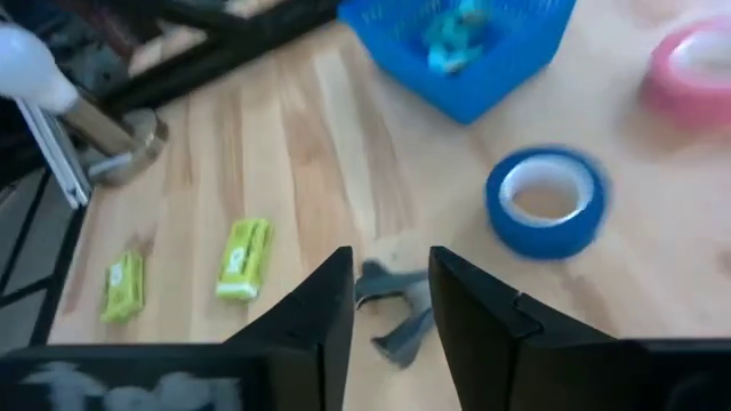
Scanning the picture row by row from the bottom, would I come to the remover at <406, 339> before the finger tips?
Yes.
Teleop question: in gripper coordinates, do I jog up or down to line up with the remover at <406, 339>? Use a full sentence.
In the tool frame, the vertical direction toward the remover at <406, 339> is down.
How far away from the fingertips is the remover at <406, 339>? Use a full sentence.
From the fingertips, the distance to the remover at <406, 339> comes to 4.0 inches.
